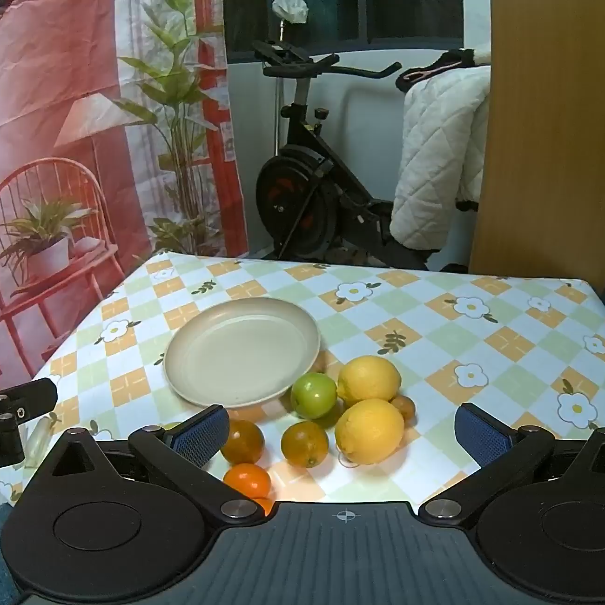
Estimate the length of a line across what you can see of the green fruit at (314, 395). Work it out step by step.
True size: about 4.5 cm
Edges: (291, 395), (336, 395)
Size in pixels = 336 - 291 = 45 px
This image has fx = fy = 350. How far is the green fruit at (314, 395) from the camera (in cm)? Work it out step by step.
Distance from the camera = focal length * true size / size in pixels = 350 * 4.5 / 45 = 35.0 cm
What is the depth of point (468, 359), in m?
0.410
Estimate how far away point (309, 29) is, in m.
1.254
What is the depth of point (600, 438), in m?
0.069
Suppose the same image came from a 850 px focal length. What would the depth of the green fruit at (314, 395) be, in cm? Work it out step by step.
Distance from the camera = focal length * true size / size in pixels = 850 * 4.5 / 45 = 85.0 cm
